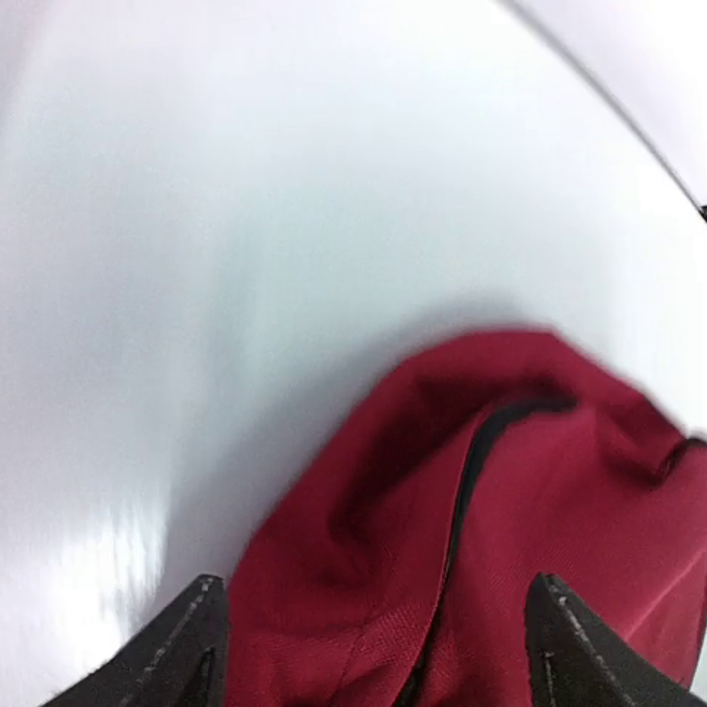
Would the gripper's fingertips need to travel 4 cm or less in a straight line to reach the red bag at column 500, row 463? no
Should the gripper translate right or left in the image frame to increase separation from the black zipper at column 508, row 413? left
